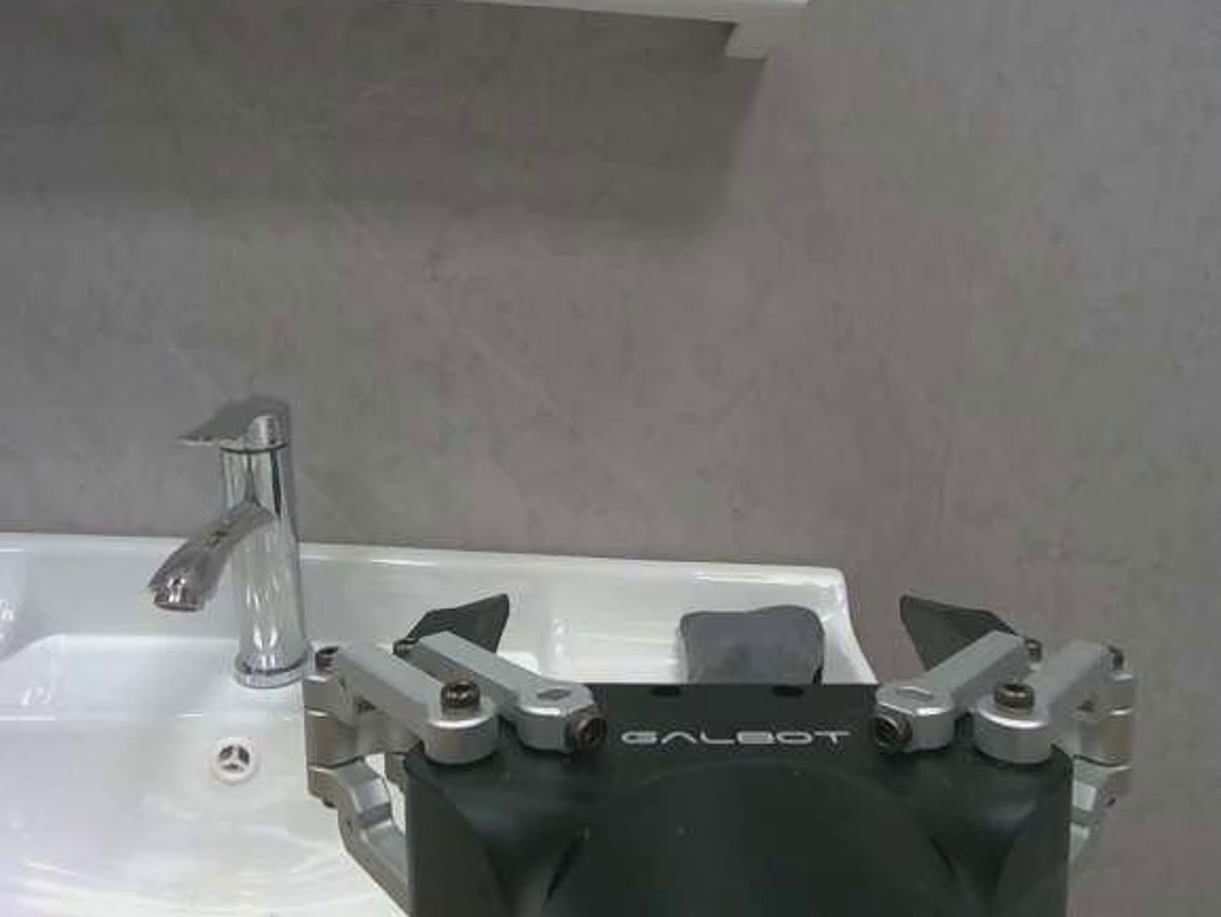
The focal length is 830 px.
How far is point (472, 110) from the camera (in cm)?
55.3
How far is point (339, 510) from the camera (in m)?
0.610
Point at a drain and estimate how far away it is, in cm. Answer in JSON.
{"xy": [237, 759], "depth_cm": 50.9}
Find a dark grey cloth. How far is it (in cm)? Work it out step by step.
Position in the image: (776, 643)
Edge pixels: (685, 645), (822, 645)
Apparent size = 822 - 685 = 137 px
Physical size ≈ 9.2 cm
Distance = focal length × physical size / apparent size = 830 × 9.2 / 137 = 55.7 cm
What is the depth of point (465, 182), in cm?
56.3
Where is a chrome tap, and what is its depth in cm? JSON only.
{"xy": [250, 544], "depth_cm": 52.1}
